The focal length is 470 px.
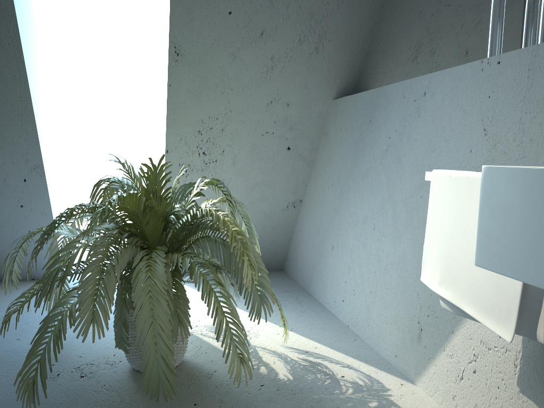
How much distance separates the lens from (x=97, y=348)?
7.09 feet

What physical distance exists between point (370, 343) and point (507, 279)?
124cm

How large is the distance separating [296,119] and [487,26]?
1272mm

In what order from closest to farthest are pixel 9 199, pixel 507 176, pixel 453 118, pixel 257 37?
pixel 507 176 < pixel 453 118 < pixel 257 37 < pixel 9 199

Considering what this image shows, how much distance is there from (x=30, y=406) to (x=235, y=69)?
1774 millimetres

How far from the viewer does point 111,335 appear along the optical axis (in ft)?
7.59

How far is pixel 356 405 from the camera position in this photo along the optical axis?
1724mm

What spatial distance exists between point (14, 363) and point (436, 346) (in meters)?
1.72

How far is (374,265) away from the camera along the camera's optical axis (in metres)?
2.23

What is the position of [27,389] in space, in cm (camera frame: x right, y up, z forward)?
(-73, -55, 140)

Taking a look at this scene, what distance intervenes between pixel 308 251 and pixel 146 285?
162cm

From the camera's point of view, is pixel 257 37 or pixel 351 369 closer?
pixel 351 369

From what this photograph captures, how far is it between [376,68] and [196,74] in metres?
0.94

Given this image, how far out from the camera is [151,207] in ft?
5.97

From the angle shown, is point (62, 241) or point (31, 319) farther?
point (31, 319)

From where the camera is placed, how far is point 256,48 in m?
2.41

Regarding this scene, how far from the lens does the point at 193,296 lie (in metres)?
2.97

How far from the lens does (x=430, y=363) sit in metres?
1.79

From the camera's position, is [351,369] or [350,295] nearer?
[351,369]

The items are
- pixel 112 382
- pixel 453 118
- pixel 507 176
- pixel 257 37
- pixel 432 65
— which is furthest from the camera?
pixel 257 37

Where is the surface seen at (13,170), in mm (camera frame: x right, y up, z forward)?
(-1443, 188, 2630)

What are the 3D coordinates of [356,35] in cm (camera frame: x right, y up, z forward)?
(44, 88, 247)

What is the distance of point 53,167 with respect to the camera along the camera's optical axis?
2.92 meters
